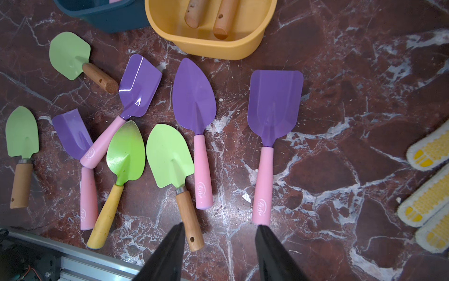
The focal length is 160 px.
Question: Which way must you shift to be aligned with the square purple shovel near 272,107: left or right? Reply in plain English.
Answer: From what I can see, right.

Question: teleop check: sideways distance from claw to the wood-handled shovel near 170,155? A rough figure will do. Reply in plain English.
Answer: Roughly 9 centimetres to the left for the wood-handled shovel near 170,155.

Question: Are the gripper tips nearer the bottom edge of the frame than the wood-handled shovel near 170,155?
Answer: Yes.

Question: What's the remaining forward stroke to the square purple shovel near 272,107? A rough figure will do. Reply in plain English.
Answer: The square purple shovel near 272,107: 16 centimetres.

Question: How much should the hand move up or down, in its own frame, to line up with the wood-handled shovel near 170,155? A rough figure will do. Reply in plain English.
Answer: The TCP, moving up or down in gripper coordinates to center on the wood-handled shovel near 170,155, needs to go 5 centimetres down.

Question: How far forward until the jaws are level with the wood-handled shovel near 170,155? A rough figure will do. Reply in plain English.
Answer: Around 17 centimetres to go.

